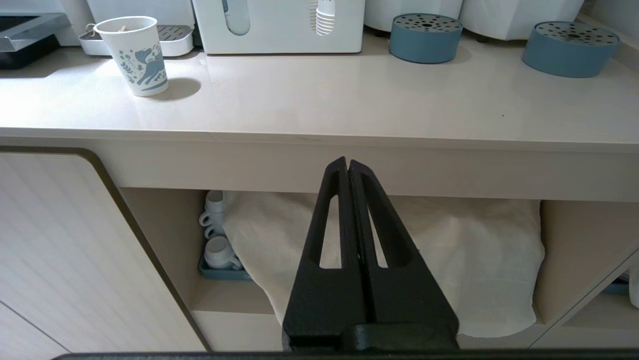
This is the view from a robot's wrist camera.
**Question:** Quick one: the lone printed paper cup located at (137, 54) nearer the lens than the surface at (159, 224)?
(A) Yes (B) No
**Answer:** (A) Yes

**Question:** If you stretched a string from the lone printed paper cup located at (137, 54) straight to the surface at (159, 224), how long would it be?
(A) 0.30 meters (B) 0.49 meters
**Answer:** (A) 0.30 meters

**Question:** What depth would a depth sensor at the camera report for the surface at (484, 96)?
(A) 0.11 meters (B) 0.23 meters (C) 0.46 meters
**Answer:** (C) 0.46 meters

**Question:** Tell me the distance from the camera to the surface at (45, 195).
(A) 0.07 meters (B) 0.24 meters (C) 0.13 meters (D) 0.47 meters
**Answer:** (D) 0.47 meters

